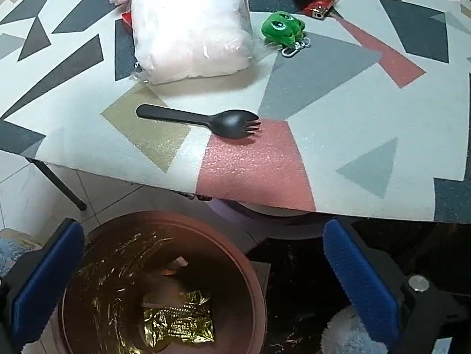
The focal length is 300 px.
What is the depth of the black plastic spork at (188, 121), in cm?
25.0
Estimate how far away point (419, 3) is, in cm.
33.4
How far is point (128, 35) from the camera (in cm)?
33.4
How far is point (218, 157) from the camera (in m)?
0.221
